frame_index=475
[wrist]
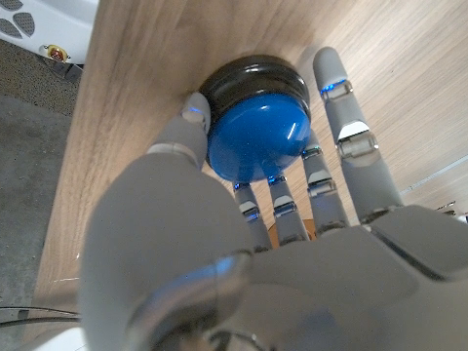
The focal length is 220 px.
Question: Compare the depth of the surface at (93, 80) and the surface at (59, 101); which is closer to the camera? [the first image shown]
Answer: The surface at (93, 80)

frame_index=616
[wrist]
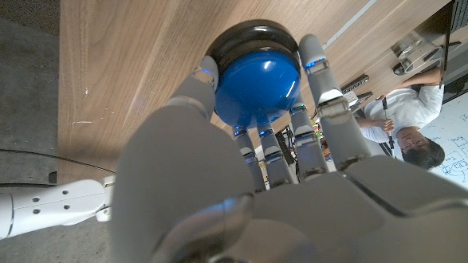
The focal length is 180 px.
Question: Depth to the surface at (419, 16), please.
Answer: 48.8 cm

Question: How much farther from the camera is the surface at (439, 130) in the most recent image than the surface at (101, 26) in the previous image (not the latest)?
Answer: 133.7 cm

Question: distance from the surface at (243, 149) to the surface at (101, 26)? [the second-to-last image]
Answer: 9.0 cm

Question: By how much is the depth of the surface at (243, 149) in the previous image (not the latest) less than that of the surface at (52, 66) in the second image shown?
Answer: 77.7 cm

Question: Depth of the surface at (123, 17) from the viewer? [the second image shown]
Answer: 24.6 cm

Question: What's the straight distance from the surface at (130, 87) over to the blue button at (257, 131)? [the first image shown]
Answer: 7.9 cm

